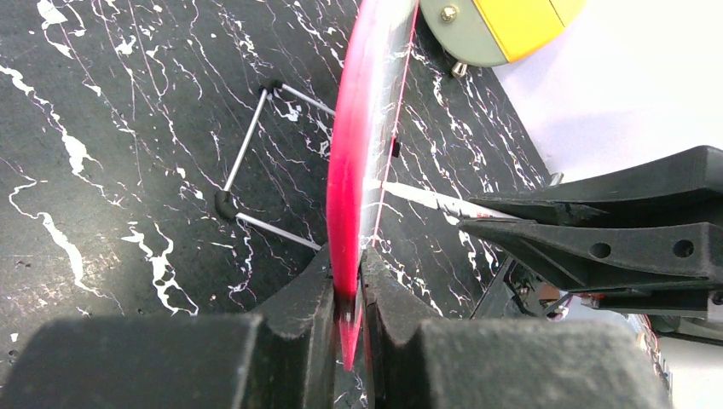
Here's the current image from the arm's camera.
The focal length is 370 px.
What's the straight distance from the surface at (192, 108) over to the surface at (35, 323)?
A. 0.187 metres B. 0.111 metres
A.

For this image, determine the depth of the surface at (35, 323).
A. 0.210 metres B. 0.417 metres C. 0.830 metres
A.

Estimate the distance from the camera to the surface at (39, 167).
A. 0.049 metres B. 0.232 metres C. 0.107 metres
B.

How far off is the surface at (268, 220) from the surface at (286, 170)?
A. 0.056 metres B. 0.081 metres
A.

